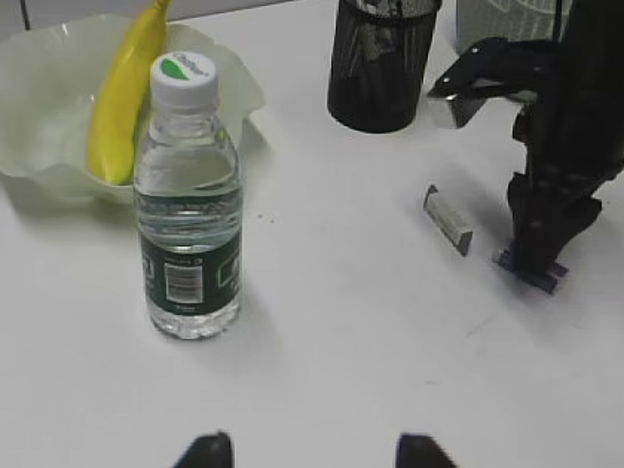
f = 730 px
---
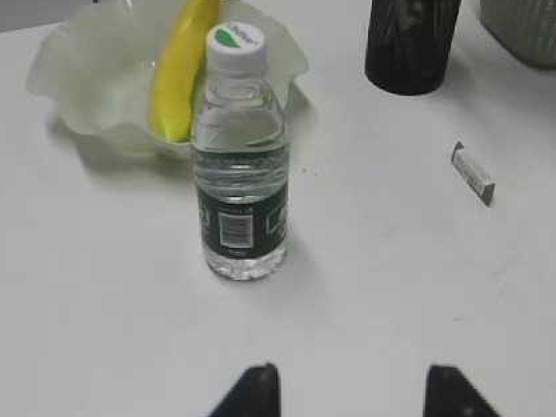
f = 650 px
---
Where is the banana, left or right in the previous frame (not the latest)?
Left.
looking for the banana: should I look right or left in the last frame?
Left.
